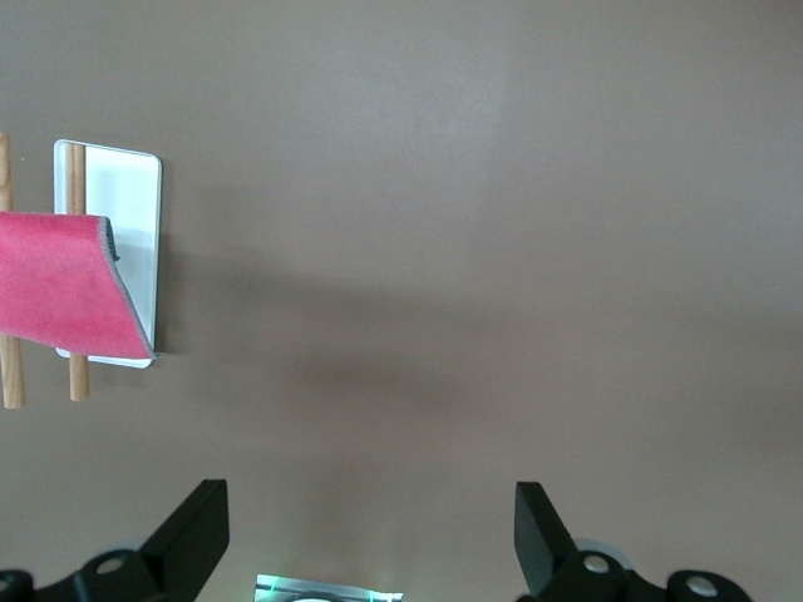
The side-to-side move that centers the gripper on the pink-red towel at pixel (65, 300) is 28.7 centimeters to the left.
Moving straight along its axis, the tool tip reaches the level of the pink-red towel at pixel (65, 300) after 26.1 centimeters.
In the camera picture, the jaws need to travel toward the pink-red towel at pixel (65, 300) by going up.
